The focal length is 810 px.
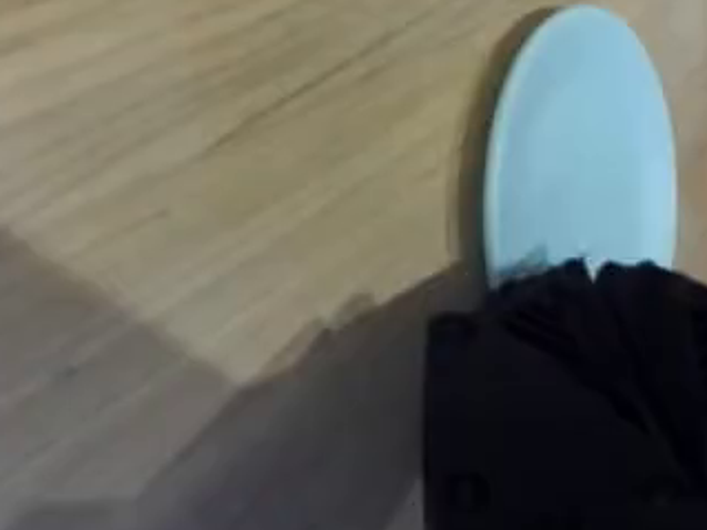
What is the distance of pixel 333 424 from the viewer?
0.540 ft

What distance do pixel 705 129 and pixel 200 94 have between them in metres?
0.244

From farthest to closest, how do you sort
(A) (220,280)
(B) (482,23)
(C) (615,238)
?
(C) (615,238)
(B) (482,23)
(A) (220,280)

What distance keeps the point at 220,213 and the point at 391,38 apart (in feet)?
0.191

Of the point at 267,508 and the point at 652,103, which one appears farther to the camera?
the point at 652,103

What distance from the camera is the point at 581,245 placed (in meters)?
0.230

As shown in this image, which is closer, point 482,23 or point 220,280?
point 220,280

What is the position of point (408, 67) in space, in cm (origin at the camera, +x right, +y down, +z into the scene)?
(1.2, -4.3, 17.5)

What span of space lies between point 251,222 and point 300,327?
0.023 metres

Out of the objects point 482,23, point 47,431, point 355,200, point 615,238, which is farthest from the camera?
point 615,238

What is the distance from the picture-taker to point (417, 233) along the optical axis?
0.181 metres

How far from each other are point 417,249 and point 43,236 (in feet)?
0.282

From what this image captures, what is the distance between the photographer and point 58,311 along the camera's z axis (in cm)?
12.1

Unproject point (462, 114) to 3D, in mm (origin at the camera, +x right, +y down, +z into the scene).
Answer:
(26, -36, 191)

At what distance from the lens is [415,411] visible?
18.4cm

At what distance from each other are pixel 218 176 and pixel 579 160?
125 mm

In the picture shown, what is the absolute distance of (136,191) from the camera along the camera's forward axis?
0.421 feet

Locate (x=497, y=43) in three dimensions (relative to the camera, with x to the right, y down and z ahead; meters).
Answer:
(0.037, -0.056, 0.200)

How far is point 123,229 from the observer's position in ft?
0.417

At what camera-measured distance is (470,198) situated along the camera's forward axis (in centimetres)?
19.5

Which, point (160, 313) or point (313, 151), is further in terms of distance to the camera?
point (313, 151)

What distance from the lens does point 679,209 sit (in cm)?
29.6

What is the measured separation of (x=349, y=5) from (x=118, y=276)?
0.236ft
